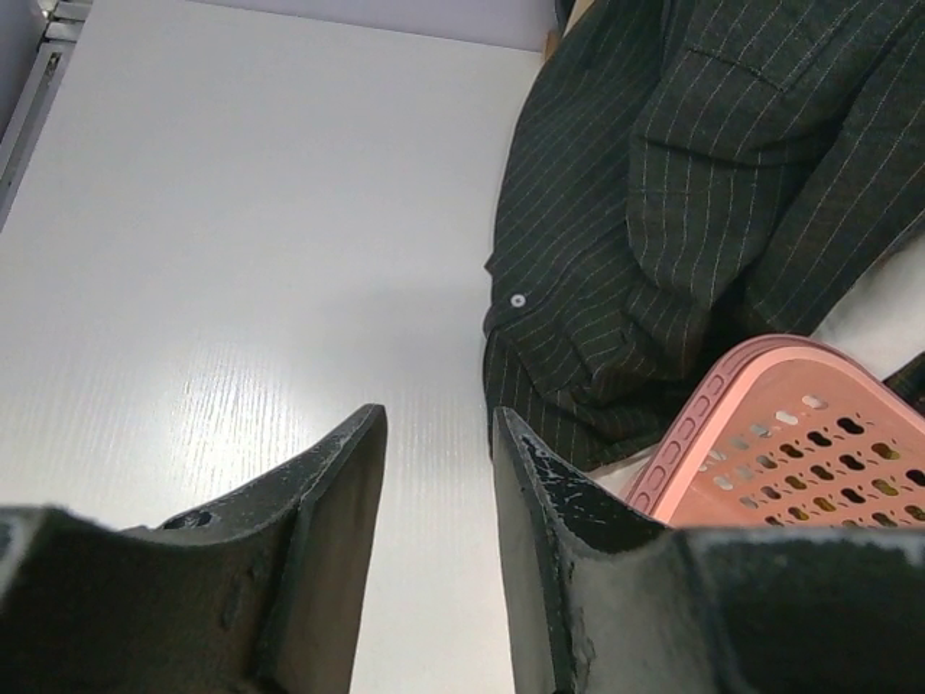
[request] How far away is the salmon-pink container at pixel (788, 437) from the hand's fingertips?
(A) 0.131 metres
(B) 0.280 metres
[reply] (B)
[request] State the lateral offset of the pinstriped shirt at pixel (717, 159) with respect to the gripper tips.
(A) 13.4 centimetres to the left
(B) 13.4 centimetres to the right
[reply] (B)
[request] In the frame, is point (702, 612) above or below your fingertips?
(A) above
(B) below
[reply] (B)
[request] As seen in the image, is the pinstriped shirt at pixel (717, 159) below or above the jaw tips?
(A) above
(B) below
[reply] (A)
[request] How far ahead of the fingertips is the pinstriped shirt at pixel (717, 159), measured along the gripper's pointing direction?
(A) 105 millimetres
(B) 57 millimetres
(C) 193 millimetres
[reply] (C)
